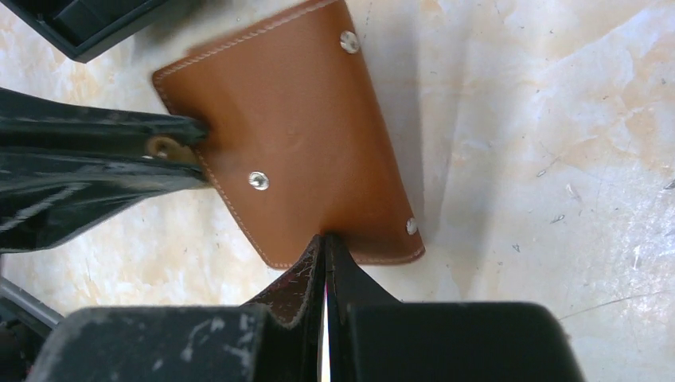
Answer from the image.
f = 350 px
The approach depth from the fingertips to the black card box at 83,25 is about 0.12 meters.
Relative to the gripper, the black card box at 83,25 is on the left.
